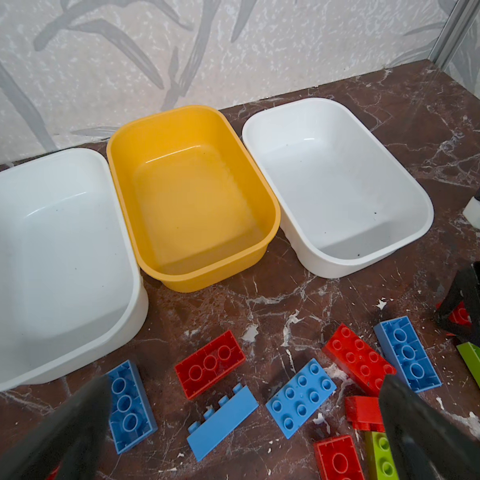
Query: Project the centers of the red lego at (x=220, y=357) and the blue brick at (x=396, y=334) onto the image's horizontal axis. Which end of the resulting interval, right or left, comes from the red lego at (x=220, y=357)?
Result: left
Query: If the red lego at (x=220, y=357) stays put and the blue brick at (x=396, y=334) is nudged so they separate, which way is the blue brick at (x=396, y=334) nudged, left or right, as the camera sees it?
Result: right
